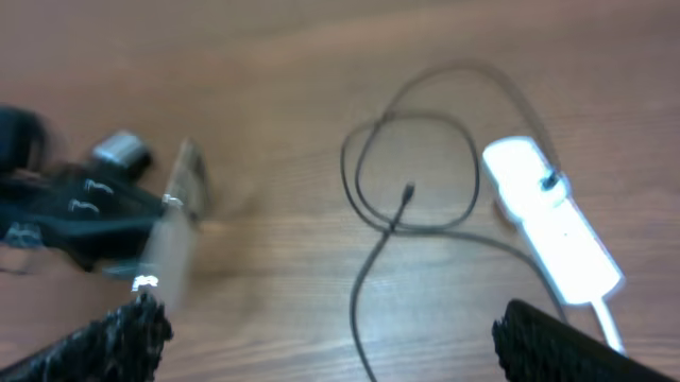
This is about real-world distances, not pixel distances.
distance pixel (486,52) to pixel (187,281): 0.57 meters
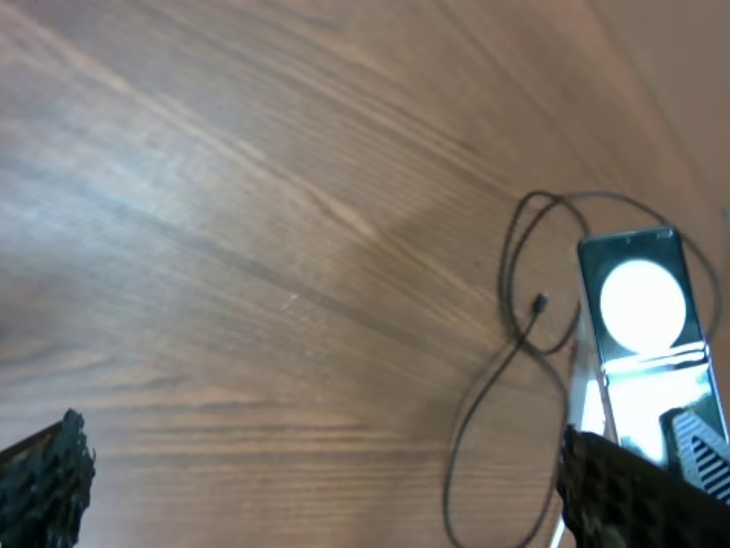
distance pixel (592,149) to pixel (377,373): 0.41 meters
